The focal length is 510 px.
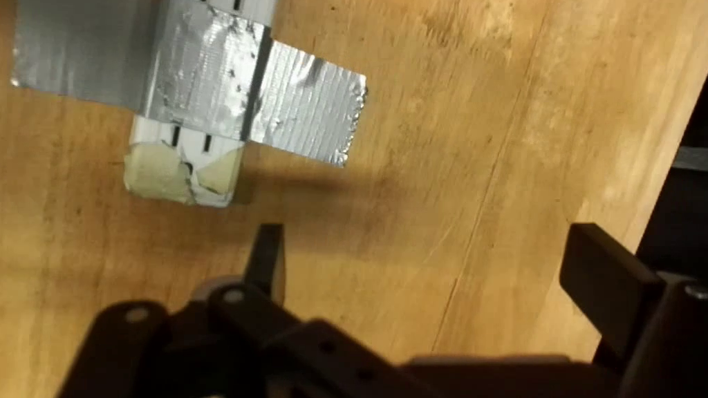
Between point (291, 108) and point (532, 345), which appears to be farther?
point (532, 345)

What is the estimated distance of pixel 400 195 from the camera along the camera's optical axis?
273 mm

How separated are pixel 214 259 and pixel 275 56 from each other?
97 mm

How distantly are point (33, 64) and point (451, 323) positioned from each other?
0.805ft

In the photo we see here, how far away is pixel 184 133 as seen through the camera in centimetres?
20.8

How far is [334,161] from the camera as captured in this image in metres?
0.242

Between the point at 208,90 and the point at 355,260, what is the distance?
0.115 m

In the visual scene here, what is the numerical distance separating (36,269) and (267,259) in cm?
13.5

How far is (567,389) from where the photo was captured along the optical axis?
9.4 cm

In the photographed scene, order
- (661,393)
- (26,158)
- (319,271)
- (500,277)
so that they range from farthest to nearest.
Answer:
1. (500,277)
2. (319,271)
3. (26,158)
4. (661,393)

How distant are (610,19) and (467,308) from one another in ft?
0.630

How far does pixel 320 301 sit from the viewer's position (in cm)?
26.5

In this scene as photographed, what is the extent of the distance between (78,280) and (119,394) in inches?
6.21

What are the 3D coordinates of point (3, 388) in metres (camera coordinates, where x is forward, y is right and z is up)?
(0.210, -0.150, -0.081)

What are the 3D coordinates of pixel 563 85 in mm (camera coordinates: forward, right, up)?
(306, 123, 67)

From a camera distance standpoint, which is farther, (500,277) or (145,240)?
(500,277)

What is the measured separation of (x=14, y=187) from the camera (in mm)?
199

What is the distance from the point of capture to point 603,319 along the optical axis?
5.50 inches

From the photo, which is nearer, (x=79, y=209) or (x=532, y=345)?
(x=79, y=209)

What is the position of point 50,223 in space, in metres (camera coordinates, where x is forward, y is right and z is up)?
(0.206, -0.125, -0.010)

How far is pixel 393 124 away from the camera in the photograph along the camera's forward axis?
26.5cm

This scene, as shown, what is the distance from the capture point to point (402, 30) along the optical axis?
0.854ft

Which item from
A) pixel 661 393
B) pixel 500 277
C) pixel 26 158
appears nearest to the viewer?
pixel 661 393
